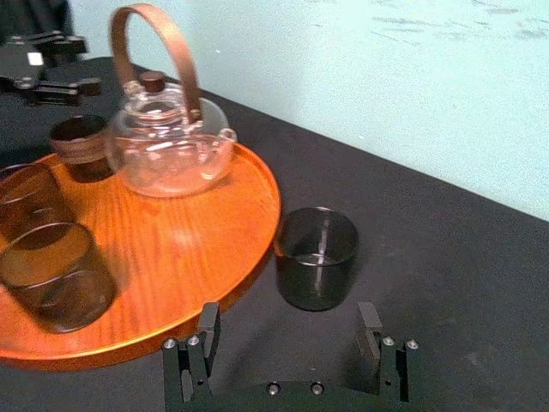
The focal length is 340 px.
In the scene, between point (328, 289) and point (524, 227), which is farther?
point (524, 227)

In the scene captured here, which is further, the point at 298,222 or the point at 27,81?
the point at 27,81

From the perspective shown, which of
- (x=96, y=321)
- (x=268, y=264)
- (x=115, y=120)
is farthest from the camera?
(x=115, y=120)

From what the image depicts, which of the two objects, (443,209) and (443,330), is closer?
(443,330)

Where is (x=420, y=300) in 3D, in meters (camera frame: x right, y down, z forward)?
(0.119, 0.074, 0.278)

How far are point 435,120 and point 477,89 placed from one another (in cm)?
5.3

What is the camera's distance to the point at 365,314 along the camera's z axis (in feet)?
0.55

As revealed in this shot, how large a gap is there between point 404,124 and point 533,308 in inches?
9.47

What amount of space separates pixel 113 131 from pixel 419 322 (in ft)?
1.17

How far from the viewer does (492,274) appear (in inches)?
11.72

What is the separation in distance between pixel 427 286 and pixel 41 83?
1.420 ft

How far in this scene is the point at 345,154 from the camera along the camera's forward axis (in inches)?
18.03

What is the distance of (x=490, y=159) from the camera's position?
0.37 metres

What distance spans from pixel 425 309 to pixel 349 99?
291 mm

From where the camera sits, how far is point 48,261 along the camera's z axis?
0.28 m

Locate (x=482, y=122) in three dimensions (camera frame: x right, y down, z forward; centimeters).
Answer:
(21.8, -9.4, 35.5)

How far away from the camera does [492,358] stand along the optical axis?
24.1 centimetres

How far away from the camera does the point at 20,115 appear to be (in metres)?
0.58

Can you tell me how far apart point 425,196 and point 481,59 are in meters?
0.15

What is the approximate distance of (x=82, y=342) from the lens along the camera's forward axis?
0.25m

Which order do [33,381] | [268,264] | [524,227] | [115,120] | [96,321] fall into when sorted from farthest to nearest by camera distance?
[115,120], [524,227], [268,264], [96,321], [33,381]

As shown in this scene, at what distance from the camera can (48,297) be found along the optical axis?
0.753 feet

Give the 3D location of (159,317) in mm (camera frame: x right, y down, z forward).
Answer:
(-94, 85, 268)
